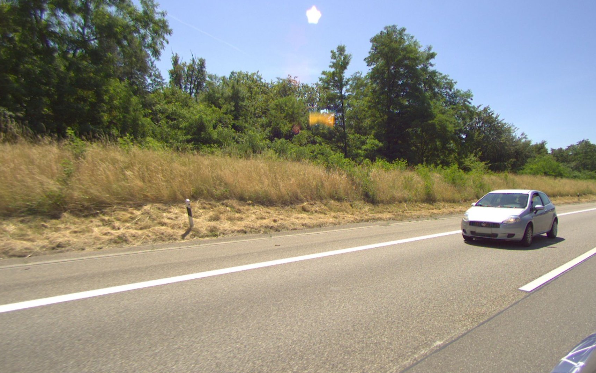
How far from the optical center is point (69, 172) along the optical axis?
1000 centimetres

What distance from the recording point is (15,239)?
25.0ft

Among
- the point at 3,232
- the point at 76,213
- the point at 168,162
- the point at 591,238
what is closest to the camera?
the point at 3,232

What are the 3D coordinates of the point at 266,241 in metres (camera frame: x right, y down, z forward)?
(-0.88, 1.45, 9.58)

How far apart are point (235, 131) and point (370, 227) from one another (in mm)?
22523

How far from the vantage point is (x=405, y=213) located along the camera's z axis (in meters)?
17.6

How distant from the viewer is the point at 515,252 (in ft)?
25.9

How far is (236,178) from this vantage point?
45.2ft

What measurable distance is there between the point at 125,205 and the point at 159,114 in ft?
75.4

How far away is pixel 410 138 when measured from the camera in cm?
3857

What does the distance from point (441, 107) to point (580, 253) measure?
34882 mm

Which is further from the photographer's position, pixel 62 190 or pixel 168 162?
pixel 168 162

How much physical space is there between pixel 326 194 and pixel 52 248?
11.4 meters

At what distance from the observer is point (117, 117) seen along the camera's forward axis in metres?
23.0

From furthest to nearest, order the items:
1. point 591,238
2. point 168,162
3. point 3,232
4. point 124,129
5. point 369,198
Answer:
1. point 124,129
2. point 369,198
3. point 168,162
4. point 591,238
5. point 3,232

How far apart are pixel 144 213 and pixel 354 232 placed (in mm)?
6619

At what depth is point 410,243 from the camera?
9148 millimetres

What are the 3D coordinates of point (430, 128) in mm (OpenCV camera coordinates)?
(17116, -7262, 44806)

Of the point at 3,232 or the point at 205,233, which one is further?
the point at 205,233

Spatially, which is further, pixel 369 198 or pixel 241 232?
pixel 369 198

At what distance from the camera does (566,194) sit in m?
42.4

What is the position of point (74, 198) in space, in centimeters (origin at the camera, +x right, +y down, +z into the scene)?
(-626, 33, 967)

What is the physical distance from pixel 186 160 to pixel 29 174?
4982 mm
